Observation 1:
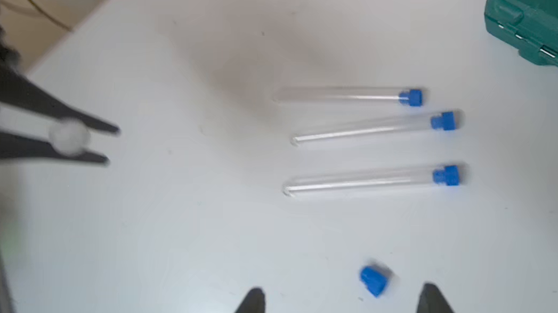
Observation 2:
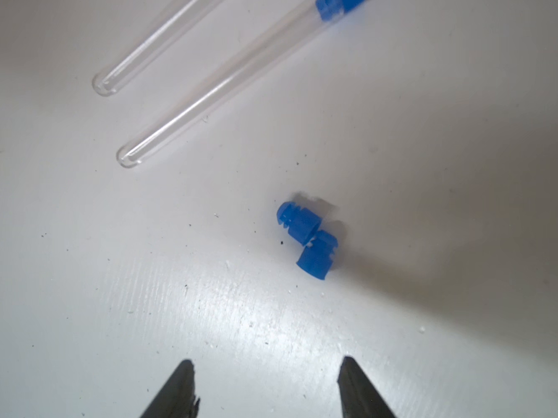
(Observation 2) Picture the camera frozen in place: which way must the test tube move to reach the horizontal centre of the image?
Right.

